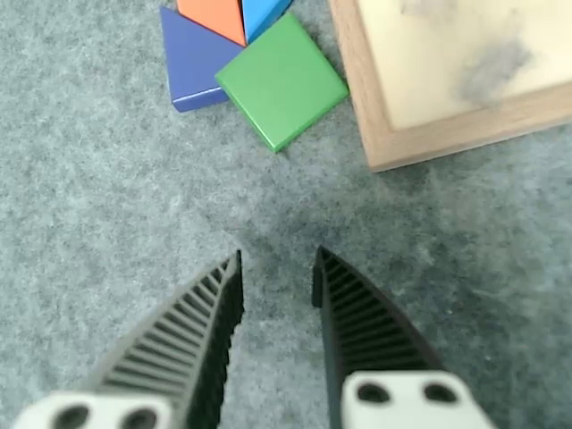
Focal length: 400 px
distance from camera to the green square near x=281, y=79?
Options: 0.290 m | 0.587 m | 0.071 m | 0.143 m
0.143 m
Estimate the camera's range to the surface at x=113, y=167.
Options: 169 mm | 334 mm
169 mm
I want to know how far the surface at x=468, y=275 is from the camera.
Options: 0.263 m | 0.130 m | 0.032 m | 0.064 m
0.130 m
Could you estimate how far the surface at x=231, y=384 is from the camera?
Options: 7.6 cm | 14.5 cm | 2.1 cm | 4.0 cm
14.5 cm
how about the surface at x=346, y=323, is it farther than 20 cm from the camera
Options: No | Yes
No
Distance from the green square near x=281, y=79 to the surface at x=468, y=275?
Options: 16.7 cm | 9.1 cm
9.1 cm
